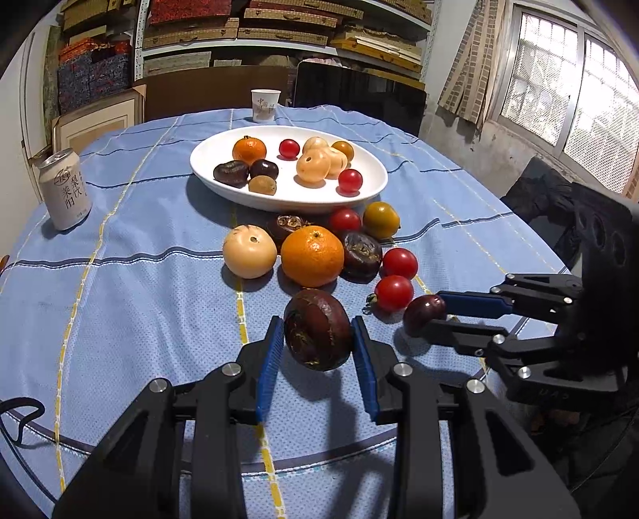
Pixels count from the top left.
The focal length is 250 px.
Question: distance camera the surface at (x=177, y=347)
Answer: 132 millimetres

Question: Report the depth value at the surface at (x=336, y=404).
Answer: 126 millimetres

Question: please estimate depth for the surface at (x=328, y=175)
Answer: 316 millimetres

Question: Which is farther from the spot the photo was taken from, the surface at (x=416, y=397) or the surface at (x=230, y=269)?
Answer: The surface at (x=230, y=269)

